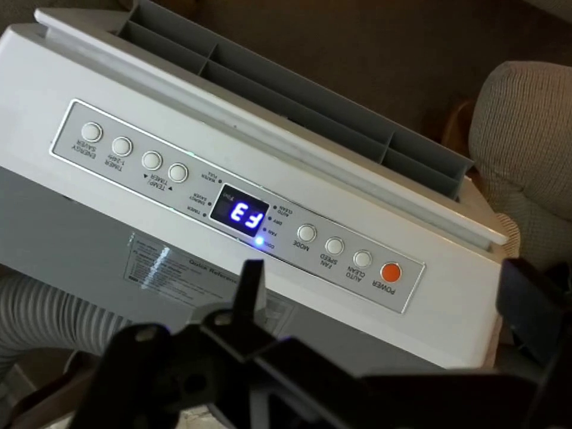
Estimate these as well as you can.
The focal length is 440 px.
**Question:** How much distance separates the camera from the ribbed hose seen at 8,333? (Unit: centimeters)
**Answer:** About 65.9 centimeters

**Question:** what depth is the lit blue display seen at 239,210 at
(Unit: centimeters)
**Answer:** About 35.4 centimeters

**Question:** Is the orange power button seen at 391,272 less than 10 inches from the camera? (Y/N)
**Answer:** N

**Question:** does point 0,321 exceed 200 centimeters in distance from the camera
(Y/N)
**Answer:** N

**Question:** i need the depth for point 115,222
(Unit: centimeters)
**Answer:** About 38.1 centimeters

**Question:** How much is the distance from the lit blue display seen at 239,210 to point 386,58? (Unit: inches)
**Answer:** About 34.1 inches

